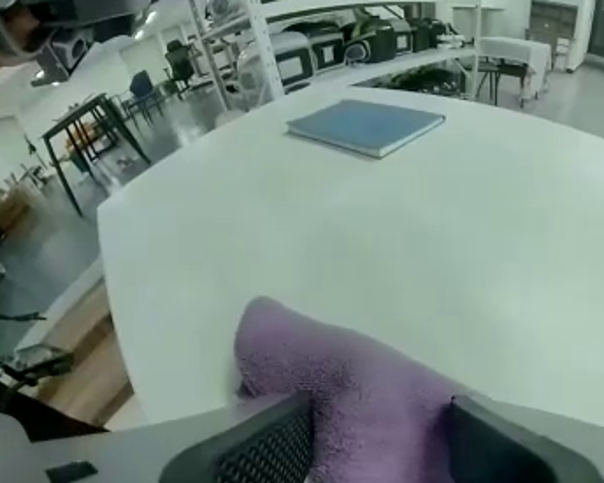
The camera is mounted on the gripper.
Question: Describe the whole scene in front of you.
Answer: I'm looking over a white table with a flat, book-like item near its far edge and a piece of soft fabric between my gripper's jaws. Behind the table is a large room with a grey floor, metal shelves holding dark equipment, and some tables and chairs.

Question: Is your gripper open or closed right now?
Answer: Open, around purple fabric

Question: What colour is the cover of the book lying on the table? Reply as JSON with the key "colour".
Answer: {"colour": "blue"}

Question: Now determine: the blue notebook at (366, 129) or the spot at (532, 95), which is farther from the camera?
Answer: The spot at (532, 95) is deeper.

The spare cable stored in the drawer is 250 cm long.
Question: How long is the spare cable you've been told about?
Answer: The spare cable is 250 cm long.

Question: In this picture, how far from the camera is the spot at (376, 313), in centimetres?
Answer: Close to 16.9cm.

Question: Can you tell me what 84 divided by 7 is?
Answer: 84 divided by 7 is 12.

